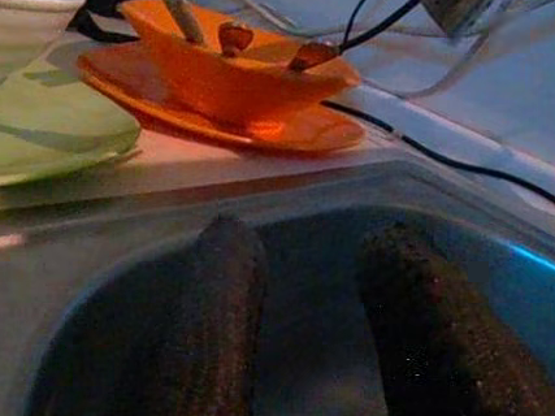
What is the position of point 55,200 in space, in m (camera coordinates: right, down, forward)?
(-0.093, -0.003, 0.218)

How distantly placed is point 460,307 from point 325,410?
0.343 meters

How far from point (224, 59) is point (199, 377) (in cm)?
28.1

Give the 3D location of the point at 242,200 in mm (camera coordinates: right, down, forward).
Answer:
(-20, -4, 290)

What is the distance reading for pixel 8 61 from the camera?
245 millimetres

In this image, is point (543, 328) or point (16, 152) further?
point (543, 328)

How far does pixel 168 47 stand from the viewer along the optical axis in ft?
1.087

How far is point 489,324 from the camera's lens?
71mm

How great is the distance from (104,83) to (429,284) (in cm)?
30.5

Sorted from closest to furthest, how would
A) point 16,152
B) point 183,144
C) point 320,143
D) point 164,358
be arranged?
point 164,358, point 16,152, point 183,144, point 320,143

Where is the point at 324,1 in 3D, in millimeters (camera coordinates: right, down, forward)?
(49, -217, 543)

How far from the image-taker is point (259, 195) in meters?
0.302

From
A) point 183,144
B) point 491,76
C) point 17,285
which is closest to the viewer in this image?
point 17,285

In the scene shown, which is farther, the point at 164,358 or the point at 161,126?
the point at 161,126

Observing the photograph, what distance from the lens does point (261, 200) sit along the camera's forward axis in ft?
0.980

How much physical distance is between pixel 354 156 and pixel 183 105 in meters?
0.140

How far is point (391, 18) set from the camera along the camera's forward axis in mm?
420

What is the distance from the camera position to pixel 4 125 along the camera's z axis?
0.823ft

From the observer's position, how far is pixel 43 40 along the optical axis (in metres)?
0.249

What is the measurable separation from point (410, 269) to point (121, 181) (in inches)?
7.91

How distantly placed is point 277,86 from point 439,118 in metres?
0.214

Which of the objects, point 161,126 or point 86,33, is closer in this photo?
point 161,126

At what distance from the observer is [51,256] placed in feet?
0.608
